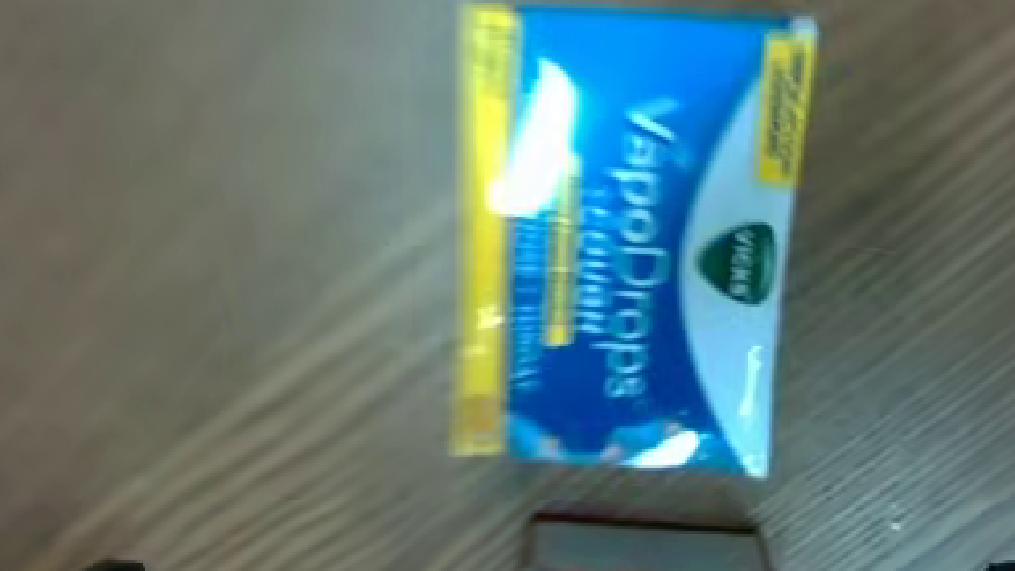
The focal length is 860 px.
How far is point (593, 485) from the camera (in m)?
0.252
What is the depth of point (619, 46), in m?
0.194
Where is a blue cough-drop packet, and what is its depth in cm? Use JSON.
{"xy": [638, 109], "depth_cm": 19.6}
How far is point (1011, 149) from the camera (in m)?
0.219
